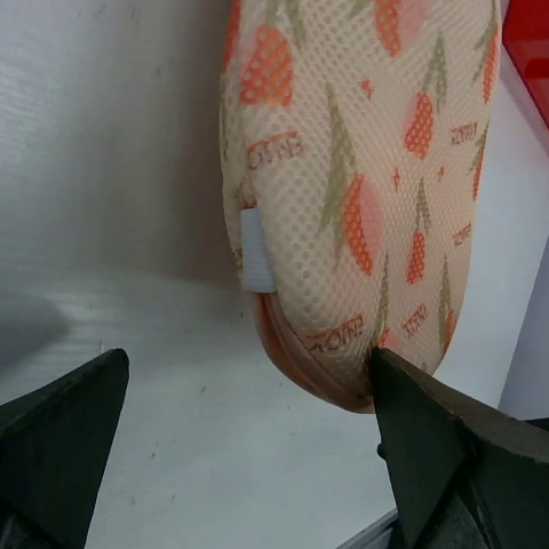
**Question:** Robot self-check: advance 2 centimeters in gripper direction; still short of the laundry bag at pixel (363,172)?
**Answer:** yes

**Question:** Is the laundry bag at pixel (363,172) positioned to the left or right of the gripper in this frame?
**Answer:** right

